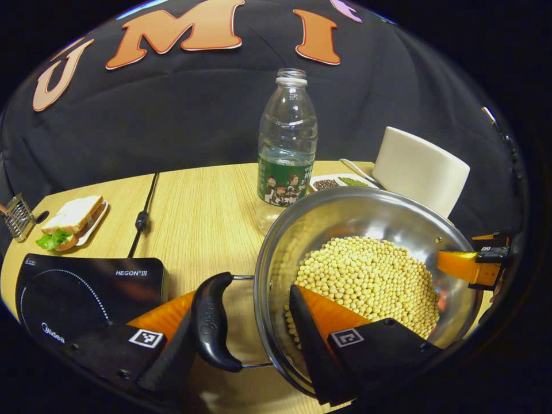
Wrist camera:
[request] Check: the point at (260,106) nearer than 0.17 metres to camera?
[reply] no
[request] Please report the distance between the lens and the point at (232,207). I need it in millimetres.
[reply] around 298 millimetres
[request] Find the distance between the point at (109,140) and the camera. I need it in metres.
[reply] around 0.321 metres
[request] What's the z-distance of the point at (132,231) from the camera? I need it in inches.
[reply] around 8.7 inches
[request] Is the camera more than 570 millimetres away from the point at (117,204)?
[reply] no
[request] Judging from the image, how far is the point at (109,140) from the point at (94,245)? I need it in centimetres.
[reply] around 36.9 centimetres
